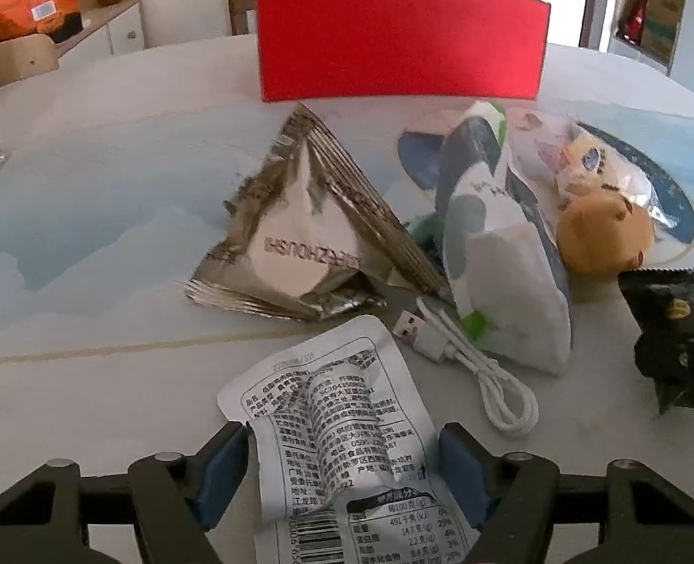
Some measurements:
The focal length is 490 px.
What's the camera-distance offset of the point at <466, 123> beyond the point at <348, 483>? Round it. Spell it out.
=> Seven centimetres
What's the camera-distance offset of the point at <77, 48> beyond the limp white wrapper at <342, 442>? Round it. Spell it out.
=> Fifty-six centimetres
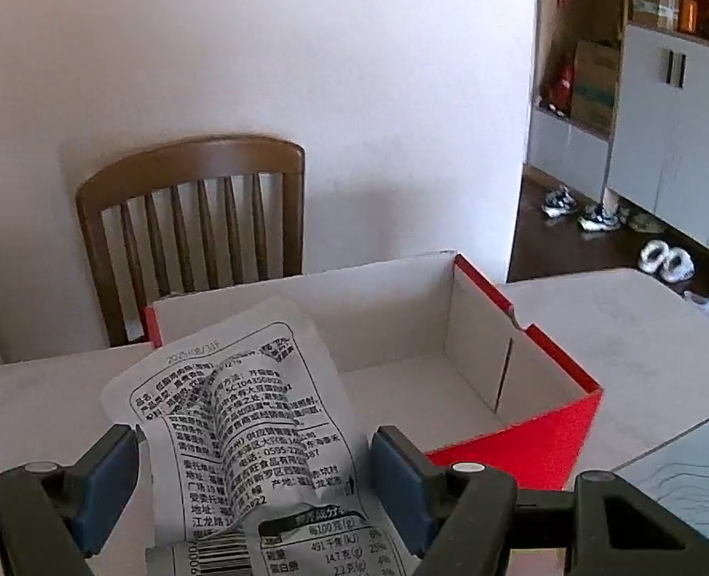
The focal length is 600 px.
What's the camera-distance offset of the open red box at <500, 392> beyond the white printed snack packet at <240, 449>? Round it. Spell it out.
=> Thirty-six centimetres
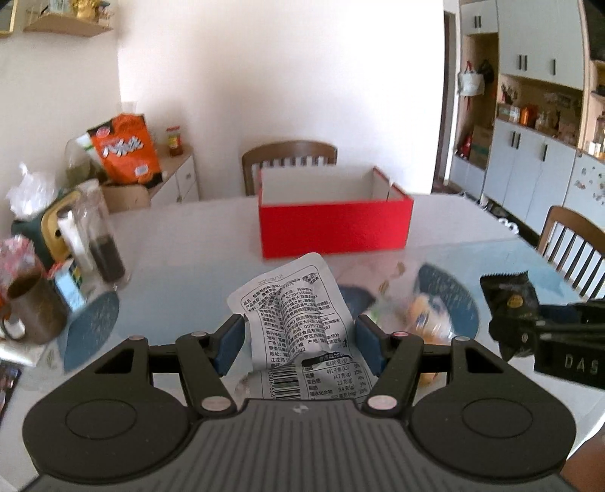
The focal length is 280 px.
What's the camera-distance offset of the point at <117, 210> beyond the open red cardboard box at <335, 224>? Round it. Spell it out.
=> Twenty-three centimetres
